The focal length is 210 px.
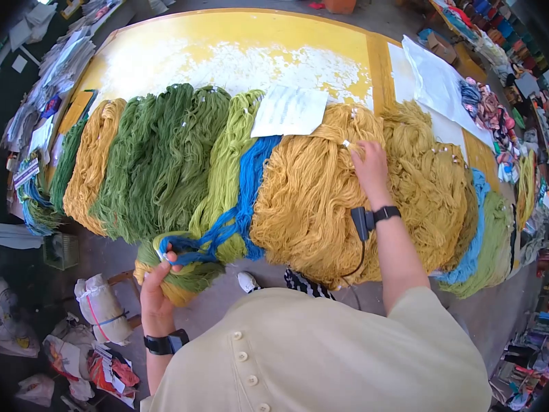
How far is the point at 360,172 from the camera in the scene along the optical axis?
0.438 meters

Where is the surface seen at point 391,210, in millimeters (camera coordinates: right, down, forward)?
(232, 8, 373)

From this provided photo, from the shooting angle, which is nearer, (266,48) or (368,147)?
(368,147)

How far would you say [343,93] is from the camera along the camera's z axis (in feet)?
2.333

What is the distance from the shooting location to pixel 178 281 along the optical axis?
307 millimetres

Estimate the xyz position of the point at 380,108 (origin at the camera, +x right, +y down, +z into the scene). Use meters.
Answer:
(0.424, -0.393, 0.707)

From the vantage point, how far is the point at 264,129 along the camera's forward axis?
58.2 centimetres

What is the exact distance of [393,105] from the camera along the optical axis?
2.340 feet

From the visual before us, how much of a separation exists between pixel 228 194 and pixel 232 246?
0.469ft

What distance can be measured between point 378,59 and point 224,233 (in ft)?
3.262

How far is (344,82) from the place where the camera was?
715 mm

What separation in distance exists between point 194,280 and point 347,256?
40.8cm

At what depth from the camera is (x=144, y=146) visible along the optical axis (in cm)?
53.4

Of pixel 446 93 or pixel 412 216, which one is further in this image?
pixel 446 93

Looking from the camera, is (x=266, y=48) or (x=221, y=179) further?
(x=266, y=48)

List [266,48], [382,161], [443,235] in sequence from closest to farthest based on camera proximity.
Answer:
[382,161] < [443,235] < [266,48]

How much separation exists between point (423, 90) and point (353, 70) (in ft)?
1.242

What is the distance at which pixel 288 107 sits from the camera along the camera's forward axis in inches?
23.52

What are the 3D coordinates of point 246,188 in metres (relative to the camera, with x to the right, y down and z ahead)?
(-0.077, -0.047, 0.581)

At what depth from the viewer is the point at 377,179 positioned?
40.8 cm

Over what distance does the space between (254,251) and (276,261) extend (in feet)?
0.241

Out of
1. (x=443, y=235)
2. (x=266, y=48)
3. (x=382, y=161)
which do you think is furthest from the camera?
(x=266, y=48)

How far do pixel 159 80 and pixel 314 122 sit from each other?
70.2 centimetres
